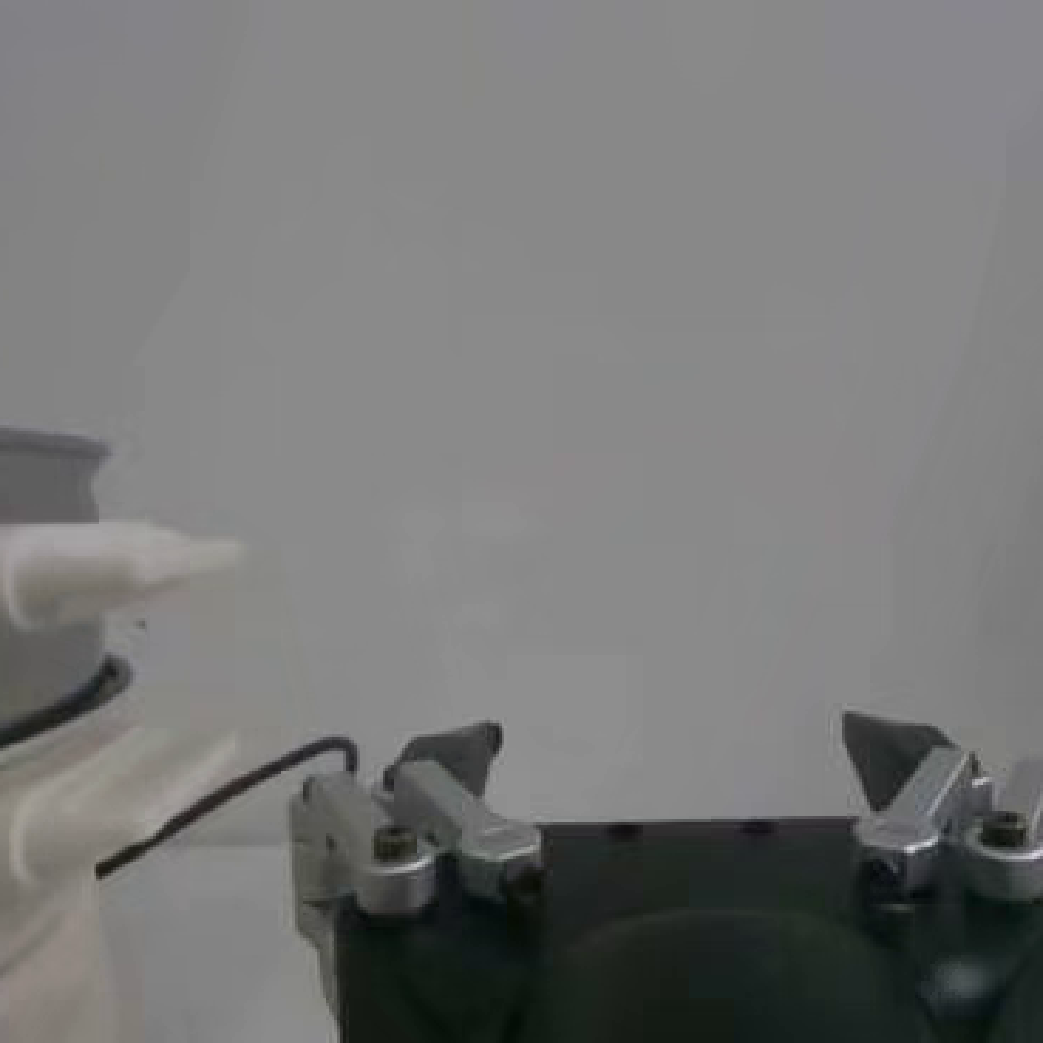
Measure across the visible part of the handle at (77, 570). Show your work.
True size ~ 2.2 cm
Edge pixels: (76, 525), (79, 622)
Size in pixels = sqrt((79 - 76)**2 + (622 - 525)**2) = 97 px
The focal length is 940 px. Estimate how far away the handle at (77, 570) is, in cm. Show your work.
Depth = focal length * true size / size in pixels = 940 * 2.2 / 97 = 21.3 cm
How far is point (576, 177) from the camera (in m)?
0.512
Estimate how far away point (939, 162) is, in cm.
52.3
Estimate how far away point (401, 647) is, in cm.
52.4
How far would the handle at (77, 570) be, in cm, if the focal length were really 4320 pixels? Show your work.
Depth = focal length * true size / size in pixels = 4320 * 2.2 / 97 = 98.0 cm
